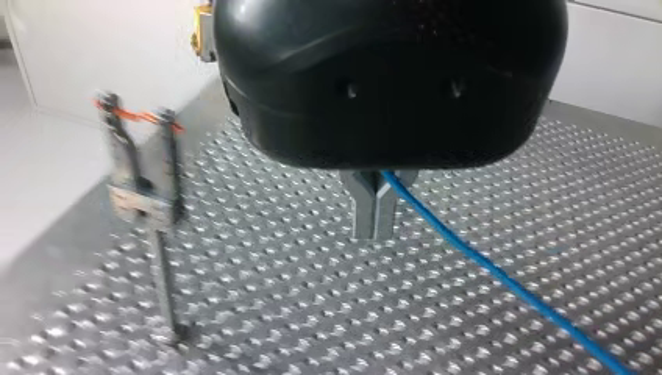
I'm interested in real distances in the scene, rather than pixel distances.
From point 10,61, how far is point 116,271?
1.989 m

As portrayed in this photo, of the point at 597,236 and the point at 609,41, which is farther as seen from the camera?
the point at 609,41

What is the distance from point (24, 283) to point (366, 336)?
0.239 m

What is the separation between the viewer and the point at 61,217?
1.238ft

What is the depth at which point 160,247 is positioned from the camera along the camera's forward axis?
0.849 feet

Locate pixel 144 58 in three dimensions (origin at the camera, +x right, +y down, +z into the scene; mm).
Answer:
(-563, -412, 1410)

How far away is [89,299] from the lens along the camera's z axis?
0.325m

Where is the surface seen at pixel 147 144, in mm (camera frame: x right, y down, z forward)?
(-184, -52, 467)

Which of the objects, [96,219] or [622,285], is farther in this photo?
[622,285]

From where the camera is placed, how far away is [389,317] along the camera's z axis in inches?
13.73

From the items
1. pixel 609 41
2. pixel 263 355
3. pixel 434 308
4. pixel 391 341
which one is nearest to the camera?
pixel 263 355

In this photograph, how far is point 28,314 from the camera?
1.016 ft

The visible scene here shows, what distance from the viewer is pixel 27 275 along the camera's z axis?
331mm

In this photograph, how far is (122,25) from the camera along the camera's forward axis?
4.470 feet

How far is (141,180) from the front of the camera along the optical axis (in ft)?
0.764

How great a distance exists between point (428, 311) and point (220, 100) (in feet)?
1.116

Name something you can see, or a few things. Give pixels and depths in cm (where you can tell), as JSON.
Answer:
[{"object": "clip", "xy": [141, 177]}, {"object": "thin post", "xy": [163, 282], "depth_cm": 27.6}]

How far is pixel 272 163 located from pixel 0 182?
4.229 feet
